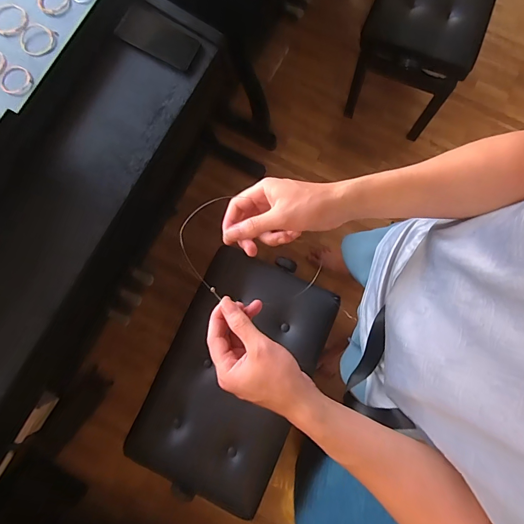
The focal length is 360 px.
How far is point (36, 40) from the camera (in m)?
0.657
